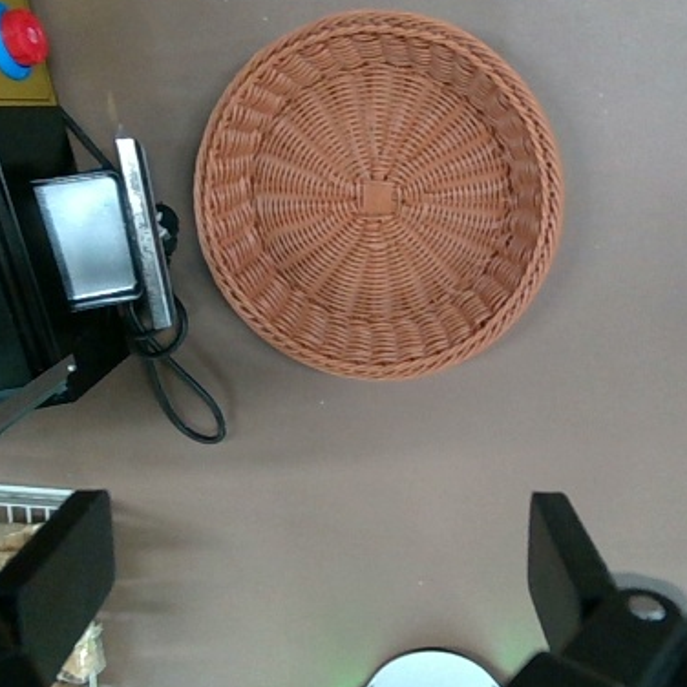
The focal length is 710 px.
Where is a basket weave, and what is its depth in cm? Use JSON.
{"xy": [380, 169], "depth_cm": 58.8}
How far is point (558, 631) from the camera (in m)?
0.122
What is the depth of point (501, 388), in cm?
64.8
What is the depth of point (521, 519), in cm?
67.9
